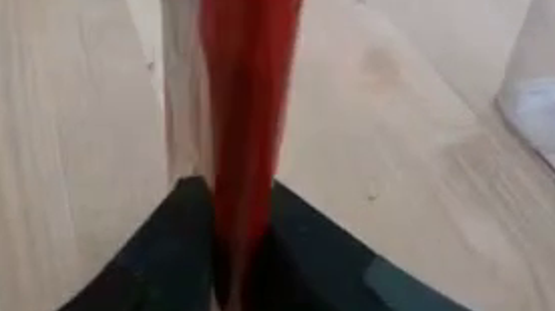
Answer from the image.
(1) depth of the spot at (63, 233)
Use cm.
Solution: I'd estimate 22.1 cm.
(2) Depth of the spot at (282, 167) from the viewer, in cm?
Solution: Roughly 26.8 cm.
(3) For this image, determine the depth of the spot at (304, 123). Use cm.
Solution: Depth: 29.0 cm.
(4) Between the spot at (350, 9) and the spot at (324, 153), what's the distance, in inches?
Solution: They're about 4.7 in apart.
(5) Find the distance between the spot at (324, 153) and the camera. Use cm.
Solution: The camera is 27.9 cm from the spot at (324, 153).
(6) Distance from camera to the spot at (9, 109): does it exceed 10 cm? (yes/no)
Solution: Yes
